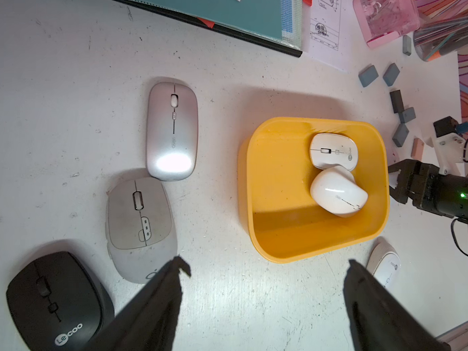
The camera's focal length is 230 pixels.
The approach-axis offset between the TCP and the white mouse near (139, 228) is eleven centimetres.
The forward distance from the fingertips along the gripper's pointing direction to the matte mouse near (172, 109) is nineteen centimetres.
Relative to the gripper, the white mouse near (139, 228) is on the left.
The horizontal offset in the image from the tool tip to the matte mouse near (172, 109) is ten centimetres to the left.
